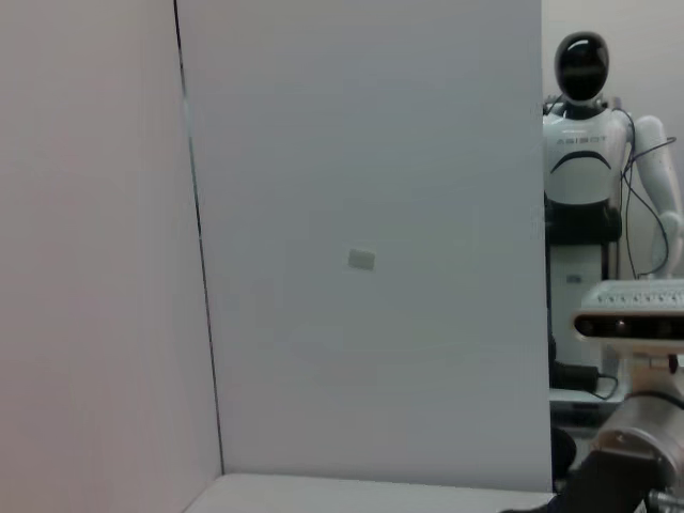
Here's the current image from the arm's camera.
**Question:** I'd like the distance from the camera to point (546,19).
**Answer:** 2.327 meters

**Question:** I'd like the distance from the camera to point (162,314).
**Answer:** 0.707 meters

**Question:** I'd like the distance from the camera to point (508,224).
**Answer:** 0.707 meters

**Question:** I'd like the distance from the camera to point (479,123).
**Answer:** 0.693 meters

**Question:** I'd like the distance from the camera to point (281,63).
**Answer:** 0.725 meters

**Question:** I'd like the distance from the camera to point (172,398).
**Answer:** 0.723 meters

